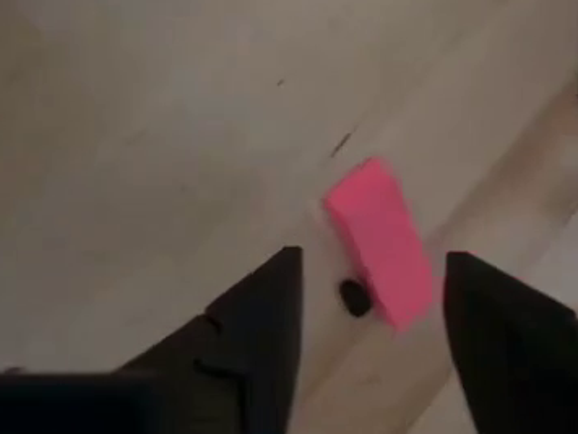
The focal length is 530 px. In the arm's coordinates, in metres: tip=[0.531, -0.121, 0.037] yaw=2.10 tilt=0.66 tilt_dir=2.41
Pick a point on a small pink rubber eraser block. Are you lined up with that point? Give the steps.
Small pink rubber eraser block: at (366, 205)
Going straight down, the gripper lands at: (284, 237)
Gap right in the picture ≈ 0.024 m
Gap up in the picture ≈ 0.007 m
Picture right, in the arm's axes = (cos(yaw), sin(yaw)) = (cos(2.10), sin(2.10)) = (-0.505, 0.863)
Picture up, in the arm's axes = (-sin(yaw), cos(yaw)) = (-0.863, -0.505)
Move = gap right * picture right + gap up * picture up = 0.024 * (-0.505, 0.863) + 0.007 * (-0.863, -0.505) = (-0.018, 0.017) m
Target = tip + move = (0.531, -0.121) + (-0.018, 0.017) = (0.513, -0.104) m
Length of the move = sqrt((-0.018)^2 + 0.017^2) = 0.025 m
Lined up (within 0.02 m)? 0.025 >= 0.02, so no
